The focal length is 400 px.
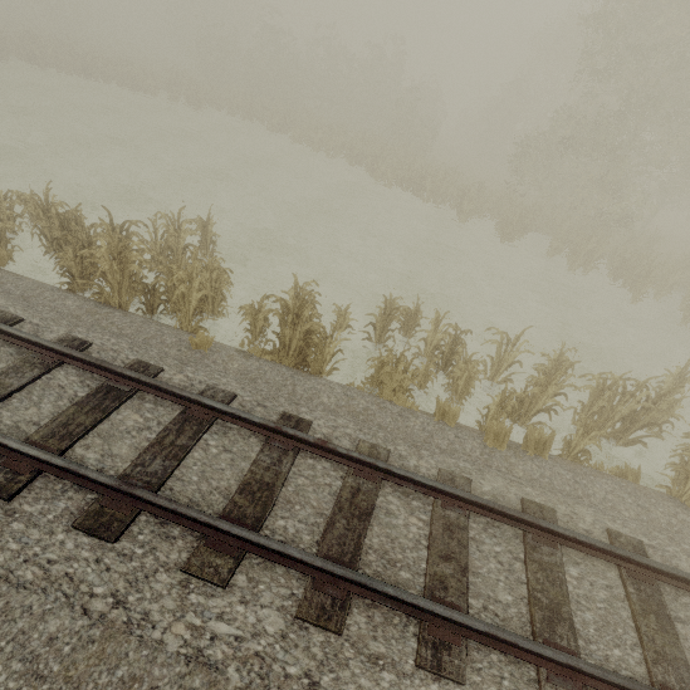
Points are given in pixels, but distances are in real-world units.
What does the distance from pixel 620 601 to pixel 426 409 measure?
456 centimetres

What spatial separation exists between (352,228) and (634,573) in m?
14.9

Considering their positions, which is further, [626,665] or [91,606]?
[626,665]

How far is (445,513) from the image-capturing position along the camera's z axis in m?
5.08

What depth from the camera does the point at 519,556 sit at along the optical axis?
4.84m

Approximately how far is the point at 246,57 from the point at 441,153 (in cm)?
1826

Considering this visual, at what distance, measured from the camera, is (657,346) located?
13.4 meters

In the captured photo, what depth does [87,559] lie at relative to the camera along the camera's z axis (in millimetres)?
3948

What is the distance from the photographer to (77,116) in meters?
23.3

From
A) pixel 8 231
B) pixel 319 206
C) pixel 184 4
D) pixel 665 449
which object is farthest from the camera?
pixel 184 4

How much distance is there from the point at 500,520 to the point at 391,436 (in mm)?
1898

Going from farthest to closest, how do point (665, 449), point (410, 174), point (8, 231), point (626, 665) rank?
point (410, 174) → point (8, 231) → point (665, 449) → point (626, 665)

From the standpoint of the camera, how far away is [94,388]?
5656 millimetres

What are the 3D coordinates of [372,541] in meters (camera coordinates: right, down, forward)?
(0.33, 2.31, 4.65)

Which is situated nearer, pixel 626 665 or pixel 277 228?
pixel 626 665

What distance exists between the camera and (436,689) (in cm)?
357

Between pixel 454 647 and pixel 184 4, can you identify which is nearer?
pixel 454 647

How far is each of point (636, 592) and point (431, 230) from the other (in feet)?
54.7

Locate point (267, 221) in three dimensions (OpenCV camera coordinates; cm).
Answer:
(-299, -473, 1582)

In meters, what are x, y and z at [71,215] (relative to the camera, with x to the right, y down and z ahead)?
(-6.09, -2.87, 9.29)

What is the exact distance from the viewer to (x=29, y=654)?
340cm

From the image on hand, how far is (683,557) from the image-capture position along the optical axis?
5.30 meters
